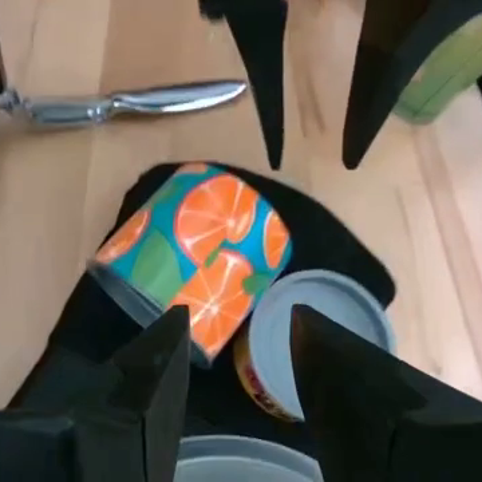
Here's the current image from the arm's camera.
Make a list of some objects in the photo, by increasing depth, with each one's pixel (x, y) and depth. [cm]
1. orange print can: [206, 241]; 15.6 cm
2. round tin can: [263, 363]; 17.5 cm
3. black cloth: [91, 326]; 19.5 cm

